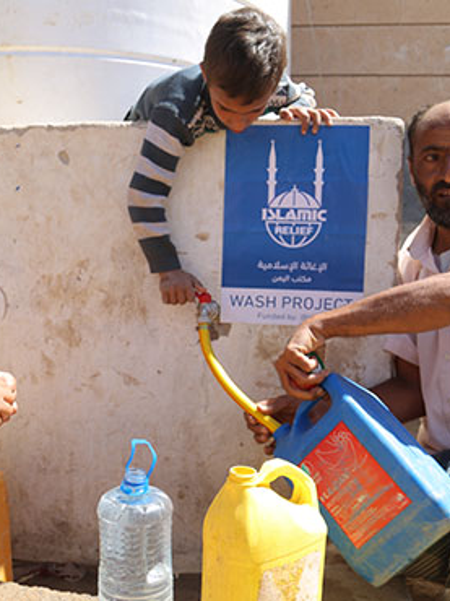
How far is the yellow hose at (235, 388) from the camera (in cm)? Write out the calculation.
Endpoints: (197, 326), (274, 432)
Real size ≈ 45.1 cm
Size in pixels = √((274 - 197)² + (432 - 326)²) = 131 px
Focal length ≈ 670 px
Depth = focal length × real size / size in pixels = 670 × 45.1 / 131 = 230.7 cm
